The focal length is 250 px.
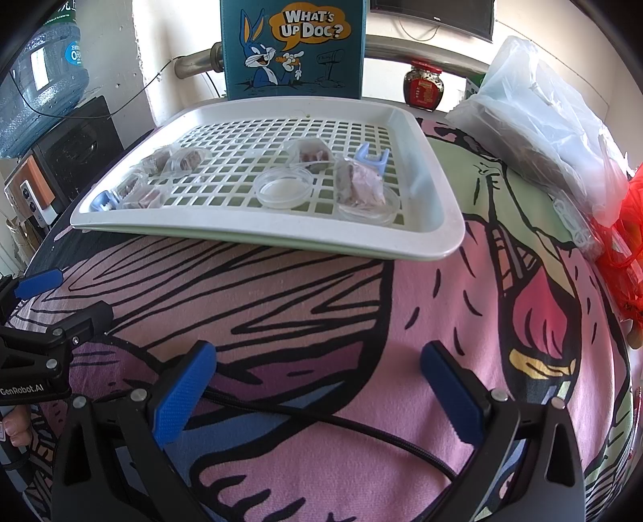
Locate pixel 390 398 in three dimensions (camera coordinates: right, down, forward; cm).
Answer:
(3.3, 5.8, 9.8)

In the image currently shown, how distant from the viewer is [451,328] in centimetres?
11.7

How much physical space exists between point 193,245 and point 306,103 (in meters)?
0.230

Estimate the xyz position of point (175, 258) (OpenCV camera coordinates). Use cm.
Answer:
(-9.7, -0.8, 14.8)

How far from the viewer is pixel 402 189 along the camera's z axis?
172 millimetres

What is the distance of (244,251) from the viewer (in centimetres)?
15.0

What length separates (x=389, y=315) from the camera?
0.407ft

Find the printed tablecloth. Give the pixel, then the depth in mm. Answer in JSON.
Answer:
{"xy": [442, 312], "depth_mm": 123}

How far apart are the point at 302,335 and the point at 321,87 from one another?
1.384 ft

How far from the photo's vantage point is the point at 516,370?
97 mm

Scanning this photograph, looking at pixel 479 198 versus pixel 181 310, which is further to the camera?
pixel 479 198

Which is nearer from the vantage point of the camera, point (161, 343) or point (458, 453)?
point (458, 453)

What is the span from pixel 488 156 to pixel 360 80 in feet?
0.798

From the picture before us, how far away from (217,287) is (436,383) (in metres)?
0.124

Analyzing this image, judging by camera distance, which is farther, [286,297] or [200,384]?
[286,297]

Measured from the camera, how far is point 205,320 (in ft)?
0.400

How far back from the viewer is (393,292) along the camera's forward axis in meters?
0.132

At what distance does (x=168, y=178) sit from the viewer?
0.599 ft
